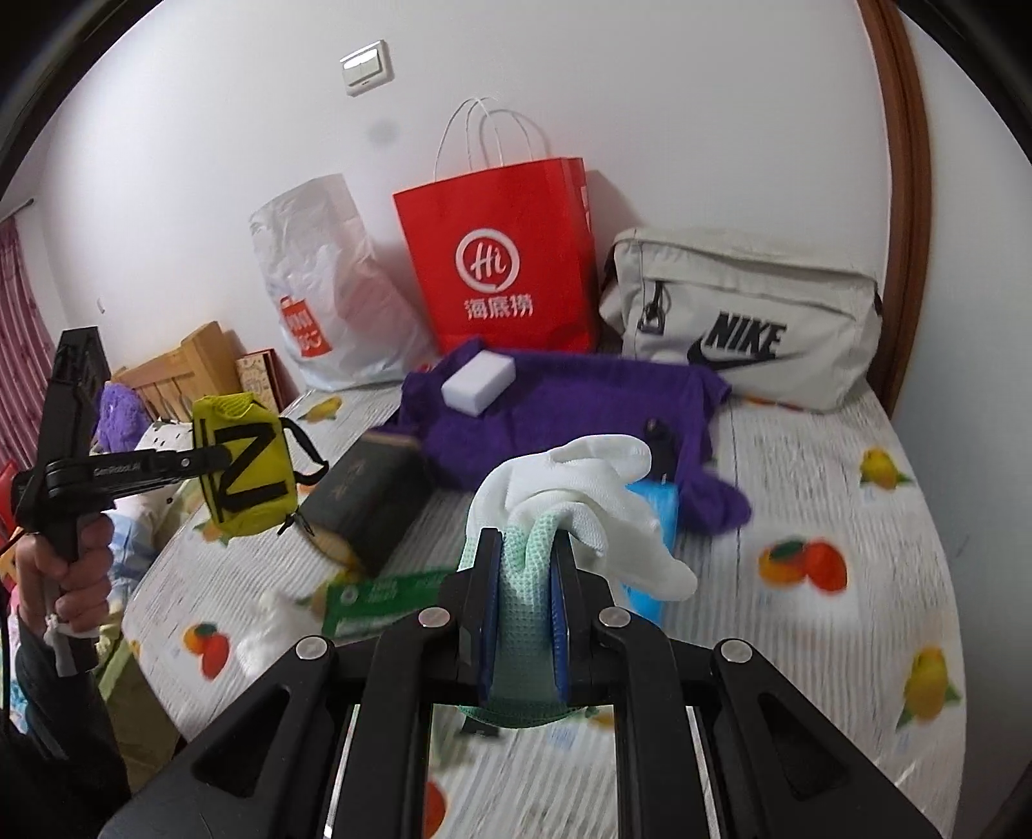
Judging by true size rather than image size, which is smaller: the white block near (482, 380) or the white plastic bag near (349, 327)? The white block.
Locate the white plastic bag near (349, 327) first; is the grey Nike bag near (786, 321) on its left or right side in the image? Right.
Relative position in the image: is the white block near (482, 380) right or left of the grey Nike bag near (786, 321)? Left.
